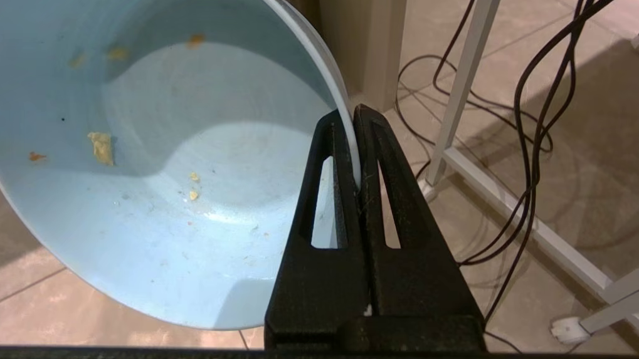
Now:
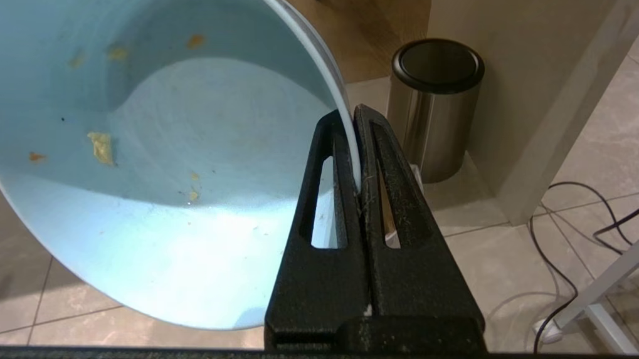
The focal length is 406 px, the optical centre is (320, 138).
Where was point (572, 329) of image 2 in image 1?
[445, 184]
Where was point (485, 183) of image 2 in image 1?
[351, 82]
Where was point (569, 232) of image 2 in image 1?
[431, 104]
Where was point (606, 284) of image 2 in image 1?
[449, 122]
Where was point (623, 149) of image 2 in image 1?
[466, 23]
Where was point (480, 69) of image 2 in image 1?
out of view
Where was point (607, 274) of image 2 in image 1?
[447, 111]
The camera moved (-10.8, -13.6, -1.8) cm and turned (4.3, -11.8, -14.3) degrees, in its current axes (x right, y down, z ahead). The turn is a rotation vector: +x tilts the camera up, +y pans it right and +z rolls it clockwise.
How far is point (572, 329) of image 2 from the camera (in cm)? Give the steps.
Match in image 1: (445, 184)
Lens distortion: small
Corrected for the turn = (445, 184) rotated by (-4.3, 11.8, 14.3) degrees = (525, 264)
Disparity in y = 264 - 329 = -65 px
Pixels from centre = 264 - 138 = 126 px
Depth = (focal length · move down - pixels from centre · move ahead) / disparity = (406 · (-13.6) - 126 · (-1.8)) / (-65) = (-5521.6 - (-226.8)) / (-65) = -5294.8 / (-65) = 81.5 cm
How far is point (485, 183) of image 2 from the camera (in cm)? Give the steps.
Match in image 1: (351, 82)
Lens distortion: small
Corrected for the turn = (351, 82) rotated by (-4.3, 11.8, 14.3) degrees = (446, 131)
Disparity in y = 131 - 183 = -52 px
Pixels from centre = 131 - 138 = -7 px
Depth = (focal length · move down - pixels from centre · move ahead) / disparity = (406 · (-13.6) - (-7) · (-1.8)) / (-52) = (-5521.6 - 12.6) / (-52) = -5534.2 / (-52) = 106.4 cm
